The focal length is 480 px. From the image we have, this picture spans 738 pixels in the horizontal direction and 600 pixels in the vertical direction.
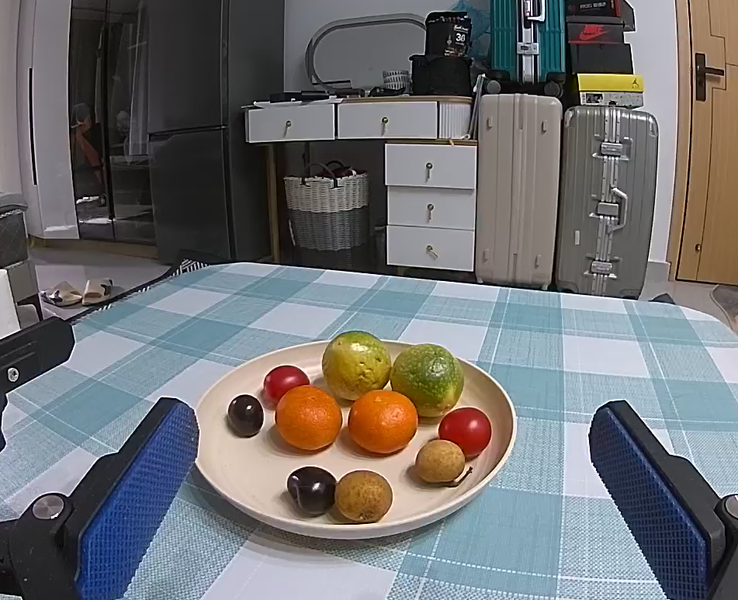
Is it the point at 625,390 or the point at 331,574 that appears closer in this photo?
the point at 331,574

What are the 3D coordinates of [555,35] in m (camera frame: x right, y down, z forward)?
(0.683, -0.976, 1.472)

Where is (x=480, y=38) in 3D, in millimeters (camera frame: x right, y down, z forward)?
(443, -1051, 1678)

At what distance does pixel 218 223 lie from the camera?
233.1 centimetres

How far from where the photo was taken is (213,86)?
6.792 feet

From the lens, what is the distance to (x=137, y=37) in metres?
2.297

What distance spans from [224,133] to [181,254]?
76.7 centimetres

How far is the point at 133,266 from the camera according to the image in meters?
2.585

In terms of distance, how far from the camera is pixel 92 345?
1.434 ft

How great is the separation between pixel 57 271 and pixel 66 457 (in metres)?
2.830

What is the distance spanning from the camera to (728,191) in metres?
2.002

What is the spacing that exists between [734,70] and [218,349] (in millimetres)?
2763

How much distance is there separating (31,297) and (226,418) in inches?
71.97

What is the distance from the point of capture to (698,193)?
207.5 cm

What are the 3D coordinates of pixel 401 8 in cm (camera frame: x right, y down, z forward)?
(15.6, -152.7, 216.4)

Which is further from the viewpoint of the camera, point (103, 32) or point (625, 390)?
point (103, 32)

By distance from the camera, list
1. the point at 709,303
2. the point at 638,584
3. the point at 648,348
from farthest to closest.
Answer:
the point at 709,303, the point at 648,348, the point at 638,584

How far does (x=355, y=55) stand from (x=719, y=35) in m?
1.996

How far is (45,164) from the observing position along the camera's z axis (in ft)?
9.297

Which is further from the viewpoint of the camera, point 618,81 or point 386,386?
point 618,81

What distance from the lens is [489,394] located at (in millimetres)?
316

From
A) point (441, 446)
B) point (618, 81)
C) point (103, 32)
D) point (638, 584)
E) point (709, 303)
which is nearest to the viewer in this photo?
point (638, 584)

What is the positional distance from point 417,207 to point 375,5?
4.105ft
